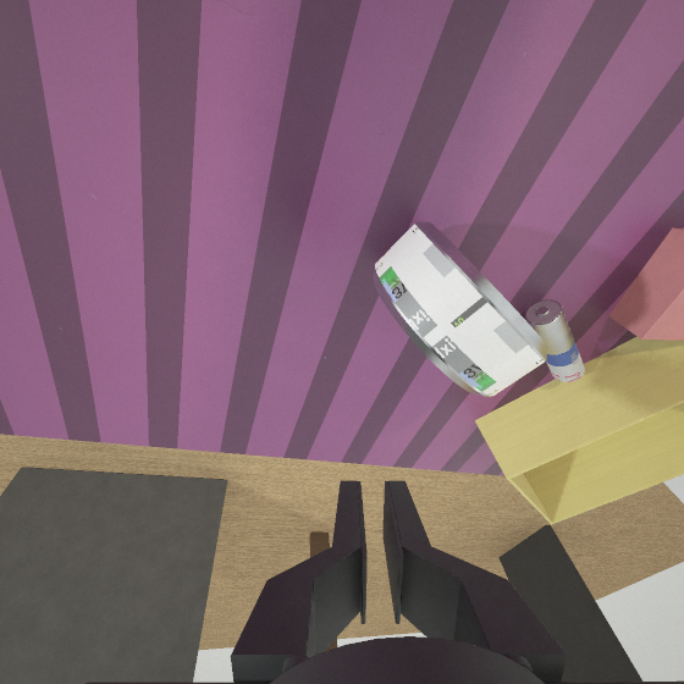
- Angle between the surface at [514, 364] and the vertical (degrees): 82 degrees
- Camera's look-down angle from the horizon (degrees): 52 degrees
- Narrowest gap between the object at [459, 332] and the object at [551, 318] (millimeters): 38 millimeters
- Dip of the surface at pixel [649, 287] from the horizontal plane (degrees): 90 degrees
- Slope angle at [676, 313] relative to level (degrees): 0 degrees
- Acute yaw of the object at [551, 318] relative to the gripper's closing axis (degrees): 52 degrees
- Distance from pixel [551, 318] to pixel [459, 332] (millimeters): 120 millimeters
